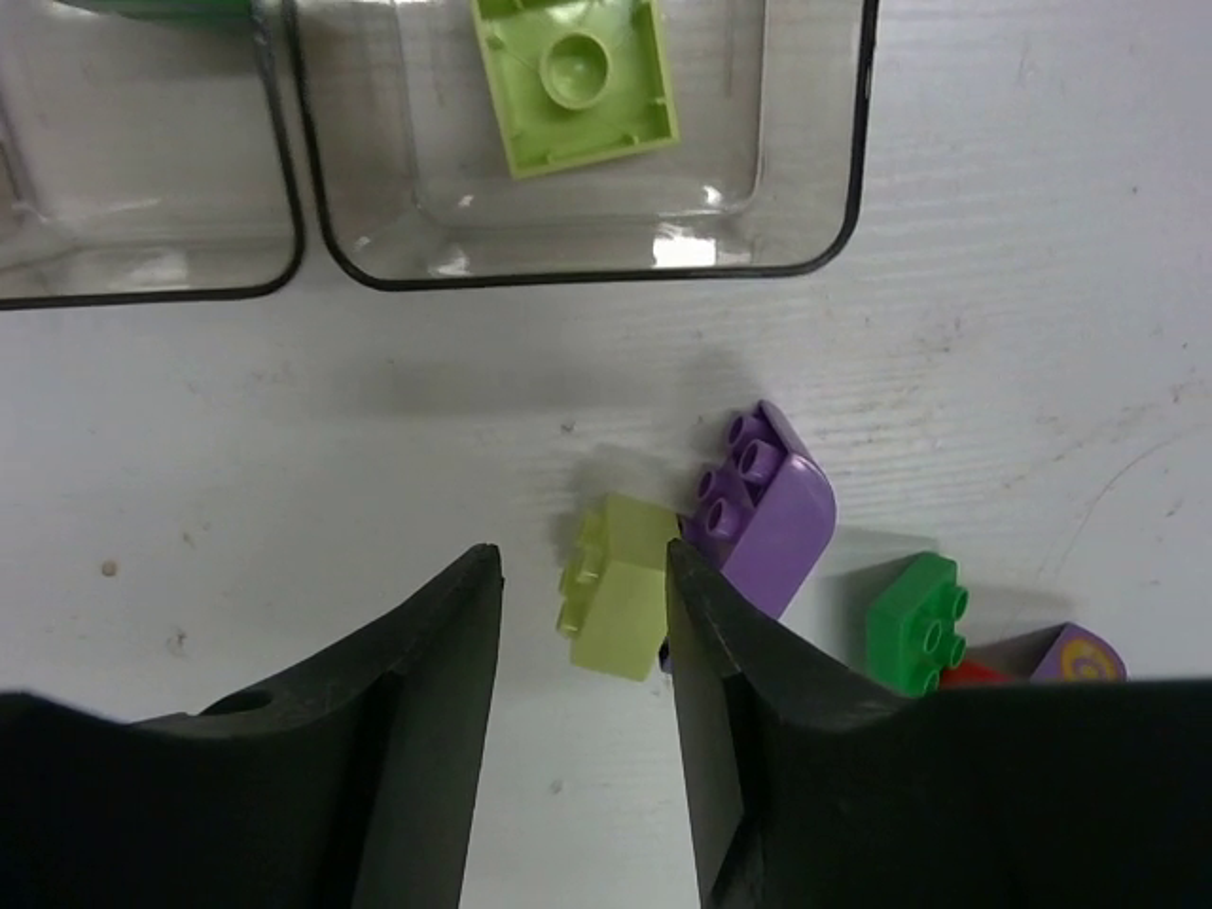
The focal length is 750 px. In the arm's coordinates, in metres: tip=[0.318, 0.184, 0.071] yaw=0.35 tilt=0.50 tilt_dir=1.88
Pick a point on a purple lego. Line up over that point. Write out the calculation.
Purple lego: at (764, 521)
Going straight down, the gripper lands at: (585, 471)
Offset right in the image ≈ 0.039 m
Offset up in the image ≈ 0.000 m
Image right, in the arm's axes = (cos(yaw), sin(yaw)) = (cos(0.35), sin(0.35)) = (0.939, 0.343)
Image up, in the arm's axes = (-sin(yaw), cos(yaw)) = (-0.343, 0.939)
Move = offset right × image right + offset up × image up = 0.039 × (0.939, 0.343) + 0.000 × (-0.343, 0.939) = (0.037, 0.013) m
Target = tip + move = (0.318, 0.184) + (0.037, 0.013) = (0.355, 0.197) m
Length of the move = √(0.037² + 0.013²) = 0.039 m
Lined up before the move (within 0.02 m)? 0.039 ≥ 0.02, so no
